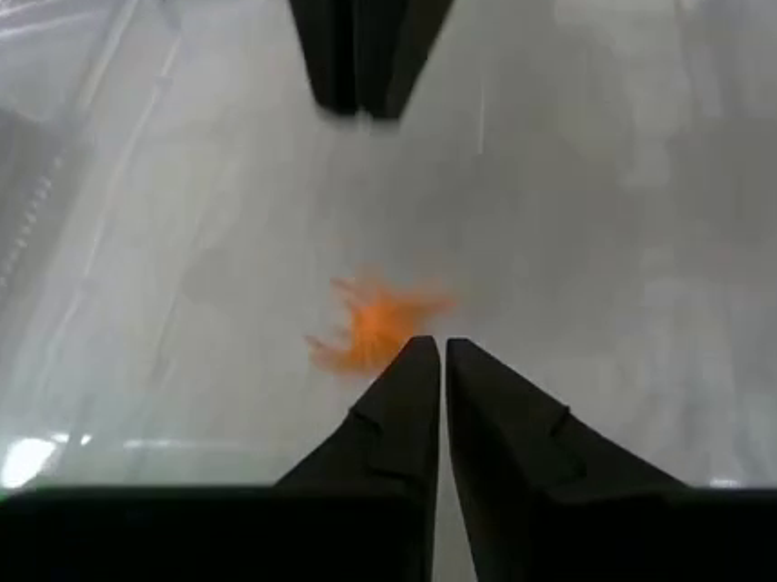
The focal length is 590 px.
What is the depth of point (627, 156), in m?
0.138
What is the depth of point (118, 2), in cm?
26.0
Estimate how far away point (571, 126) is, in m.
0.147
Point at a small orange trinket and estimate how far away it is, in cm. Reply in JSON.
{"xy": [375, 321], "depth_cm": 13.9}
